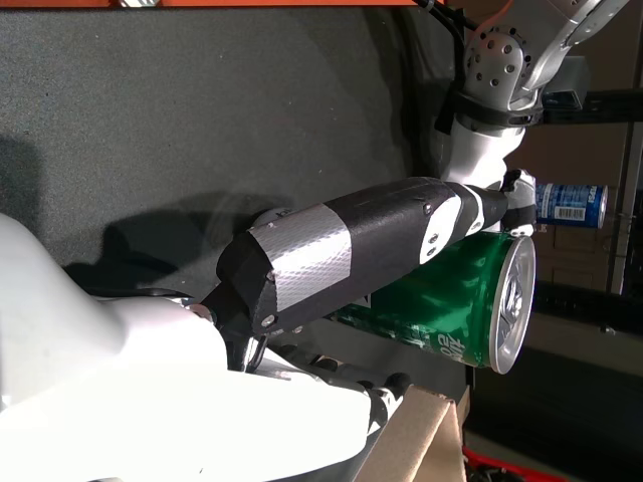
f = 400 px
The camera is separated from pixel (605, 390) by 2369 millimeters.
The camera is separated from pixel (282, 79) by 219 millimeters.
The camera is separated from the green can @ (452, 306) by 150 millimeters.
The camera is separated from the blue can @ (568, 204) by 465 millimeters.
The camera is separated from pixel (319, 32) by 238 millimeters.
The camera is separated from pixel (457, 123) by 314 millimeters.
